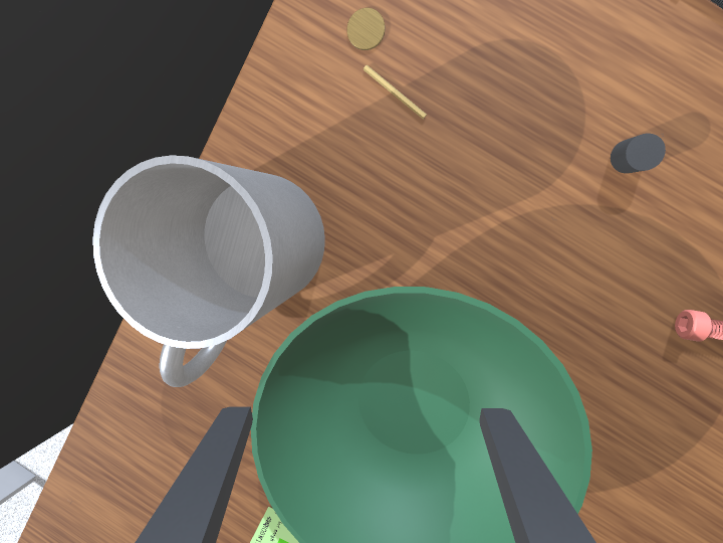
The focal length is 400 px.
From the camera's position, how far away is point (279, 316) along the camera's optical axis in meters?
0.249

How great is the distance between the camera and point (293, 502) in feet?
0.713

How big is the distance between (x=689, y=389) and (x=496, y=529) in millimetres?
130

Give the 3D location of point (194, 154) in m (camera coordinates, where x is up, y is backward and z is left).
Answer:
(0.239, -0.817, 0.342)

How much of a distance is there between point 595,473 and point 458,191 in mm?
183

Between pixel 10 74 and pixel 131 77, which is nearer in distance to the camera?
pixel 10 74

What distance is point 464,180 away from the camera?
0.220 meters

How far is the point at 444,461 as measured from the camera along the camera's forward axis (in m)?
0.242

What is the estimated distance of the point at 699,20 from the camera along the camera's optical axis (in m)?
0.192

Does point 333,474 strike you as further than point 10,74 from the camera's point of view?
No

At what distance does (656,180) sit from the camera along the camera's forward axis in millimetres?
206

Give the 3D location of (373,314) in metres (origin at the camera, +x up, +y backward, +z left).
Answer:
(-0.023, -0.215, -0.006)

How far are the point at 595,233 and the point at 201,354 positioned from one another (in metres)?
0.223

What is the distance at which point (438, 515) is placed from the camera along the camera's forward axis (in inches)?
9.10

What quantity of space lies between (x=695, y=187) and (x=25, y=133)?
0.651 meters

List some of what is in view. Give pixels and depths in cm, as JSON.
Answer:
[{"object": "bolt", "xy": [698, 326], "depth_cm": 19.9}, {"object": "coin", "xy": [366, 28], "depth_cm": 21.3}, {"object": "mug", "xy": [202, 253], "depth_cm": 23.9}, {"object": "cap", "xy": [638, 153], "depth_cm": 19.0}, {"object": "bowl", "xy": [408, 419], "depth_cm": 24.2}]

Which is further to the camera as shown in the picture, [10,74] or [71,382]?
[71,382]

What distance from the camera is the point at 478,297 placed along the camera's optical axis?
0.228 m
